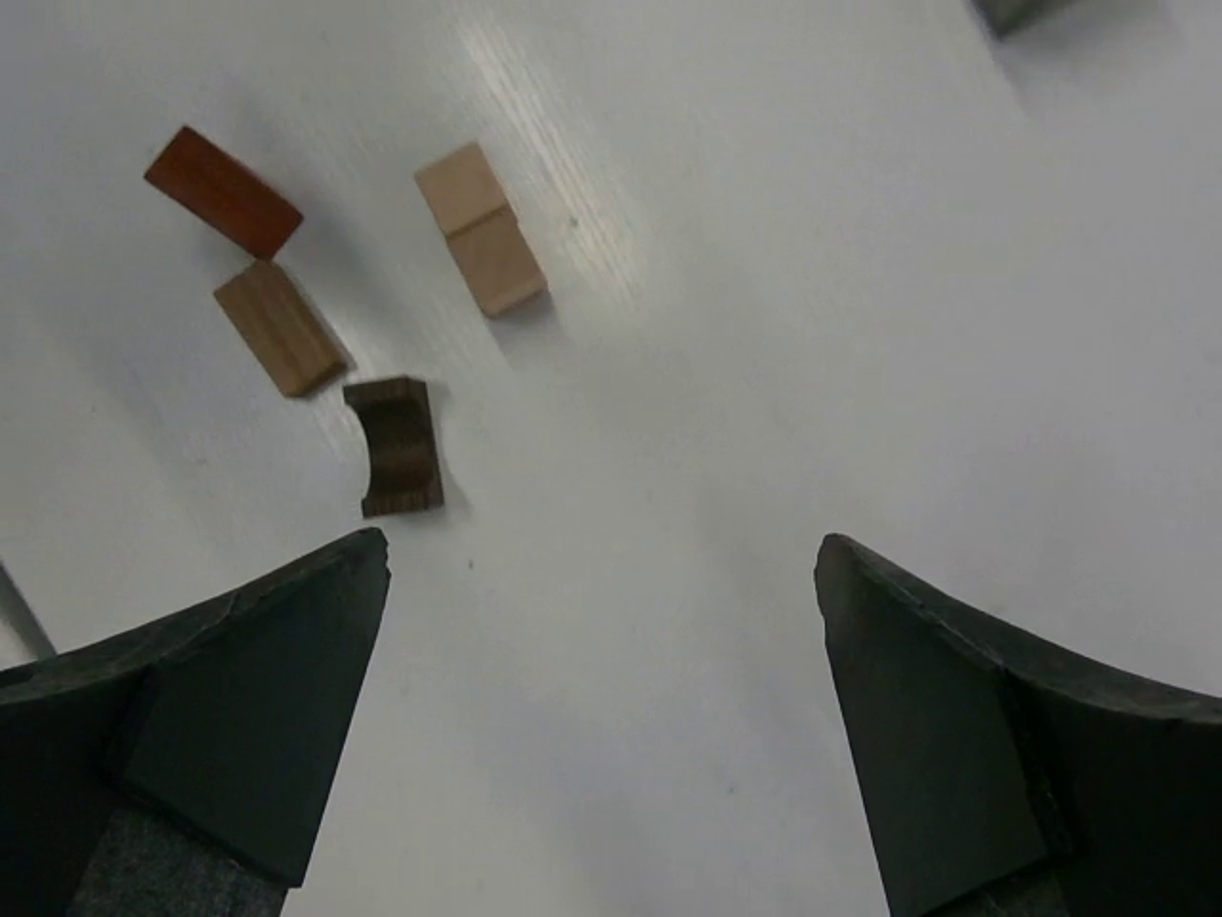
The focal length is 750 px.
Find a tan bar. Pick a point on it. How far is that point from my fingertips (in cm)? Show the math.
Where the fingertips would meet: pixel (599, 547), depth ≈ 14.9 cm
Tan bar: pixel (279, 325), depth ≈ 33.8 cm
Ahead = object depth - fingertip depth = 33.8 - 14.9 = 18.9 cm
Right of the fingertips ≈ -15.2 cm
Down from the fingertips ≈ -7.7 cm
Total distance = √(ahead² + right² + down²) = √(18.9² + (-15.2)² + (-7.7)²) = 25.4 cm
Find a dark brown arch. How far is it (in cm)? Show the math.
Position in the image: (396, 446)
Edge pixels: (384, 378), (404, 512)
Apparent span = √((404 - 384)² + (512 - 378)²) = 135 px
Real span ≈ 5.9 cm
Depth = focal length × real span / apparent span = 750 × 5.9 / 135 = 32.8 cm
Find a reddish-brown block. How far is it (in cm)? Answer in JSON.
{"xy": [222, 188], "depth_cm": 32.8}
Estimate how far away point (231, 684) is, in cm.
9.3
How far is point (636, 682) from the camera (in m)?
0.356
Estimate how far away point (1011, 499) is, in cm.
35.3
